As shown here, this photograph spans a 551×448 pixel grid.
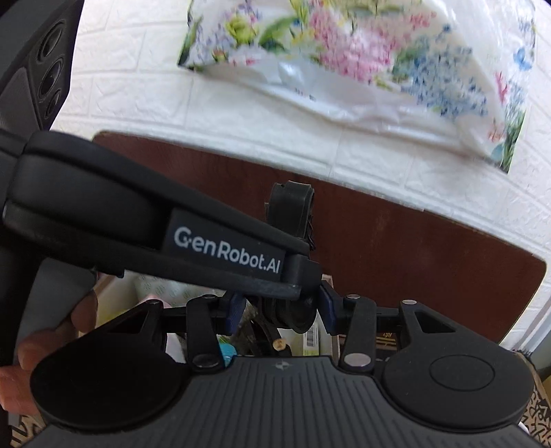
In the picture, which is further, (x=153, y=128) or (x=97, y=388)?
(x=153, y=128)

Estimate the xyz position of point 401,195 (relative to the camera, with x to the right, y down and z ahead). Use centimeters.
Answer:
(16.0, -3.8, 32.3)

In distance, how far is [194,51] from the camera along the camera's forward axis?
0.223 meters

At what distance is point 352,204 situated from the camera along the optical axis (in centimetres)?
30.6

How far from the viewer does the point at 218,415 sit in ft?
0.127

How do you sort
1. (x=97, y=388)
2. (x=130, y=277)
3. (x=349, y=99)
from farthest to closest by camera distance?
(x=130, y=277) → (x=349, y=99) → (x=97, y=388)

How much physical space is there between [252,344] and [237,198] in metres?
0.177

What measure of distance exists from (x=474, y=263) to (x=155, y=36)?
0.576 metres

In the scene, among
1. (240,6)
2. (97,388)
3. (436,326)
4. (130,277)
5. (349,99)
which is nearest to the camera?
(97,388)

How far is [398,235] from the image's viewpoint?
31.4cm

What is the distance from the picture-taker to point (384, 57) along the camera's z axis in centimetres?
21.6

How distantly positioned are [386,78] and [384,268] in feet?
0.798

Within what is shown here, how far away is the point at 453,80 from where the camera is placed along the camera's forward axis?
0.666ft

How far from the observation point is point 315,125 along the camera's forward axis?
29.9 centimetres

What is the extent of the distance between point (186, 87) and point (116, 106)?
126 mm

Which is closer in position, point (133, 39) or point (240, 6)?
point (240, 6)

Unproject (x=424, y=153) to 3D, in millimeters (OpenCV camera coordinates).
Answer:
(188, -92, 296)

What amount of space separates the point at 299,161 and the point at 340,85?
0.109m

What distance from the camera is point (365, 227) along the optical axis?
1.035ft

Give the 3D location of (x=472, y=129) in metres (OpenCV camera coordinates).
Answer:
(0.222, -0.110, 0.226)

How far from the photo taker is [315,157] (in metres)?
0.315

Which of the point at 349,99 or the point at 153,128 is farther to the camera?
the point at 153,128

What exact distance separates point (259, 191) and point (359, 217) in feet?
0.419
